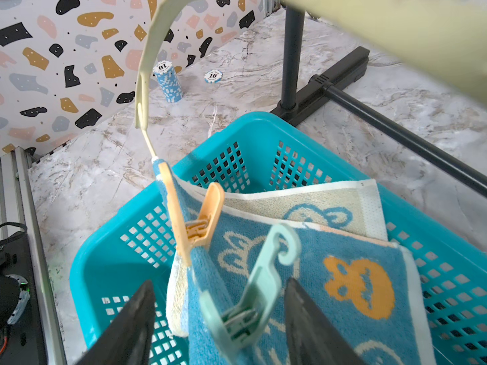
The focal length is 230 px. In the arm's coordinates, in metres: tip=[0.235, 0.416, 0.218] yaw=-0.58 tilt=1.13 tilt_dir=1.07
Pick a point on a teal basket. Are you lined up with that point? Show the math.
Teal basket: at (484, 308)
Going straight down, the gripper lands at: (252, 328)
Offset right in the image ≈ 0.178 m
Offset up in the image ≈ 0.006 m
Image right, in the arm's axes = (cos(yaw), sin(yaw)) = (cos(-0.58), sin(-0.58)) = (0.836, -0.548)
Image up, in the arm's axes = (-sin(yaw), cos(yaw)) = (0.548, 0.836)
Move = offset right × image right + offset up × image up = 0.178 × (0.836, -0.548) + 0.006 × (0.548, 0.836) = (0.152, -0.093) m
New position = tip + move = (0.235, 0.416) + (0.152, -0.093) = (0.387, 0.323) m
Distance to move = √(0.152² + (-0.093)²) = 0.178 m
Lined up (within 0.02 m)? 0.178 ≥ 0.02, so no
